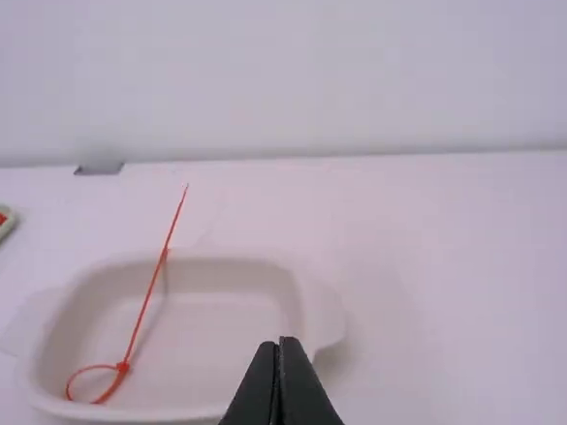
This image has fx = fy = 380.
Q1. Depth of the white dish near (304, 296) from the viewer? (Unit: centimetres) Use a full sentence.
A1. In this image, the depth of the white dish near (304, 296) is roughly 28.8 cm.

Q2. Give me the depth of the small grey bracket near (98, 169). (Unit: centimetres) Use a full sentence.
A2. Relative to the camera, the small grey bracket near (98, 169) sits at a depth of 54.8 cm.

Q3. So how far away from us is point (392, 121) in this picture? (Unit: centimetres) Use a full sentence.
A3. From the lens, point (392, 121) is about 56.0 cm away.

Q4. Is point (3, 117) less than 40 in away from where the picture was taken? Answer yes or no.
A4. yes

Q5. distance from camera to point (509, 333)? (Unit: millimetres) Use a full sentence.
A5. In camera coordinates, point (509, 333) has a depth of 305 mm.

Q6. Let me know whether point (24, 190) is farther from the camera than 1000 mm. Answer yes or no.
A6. no

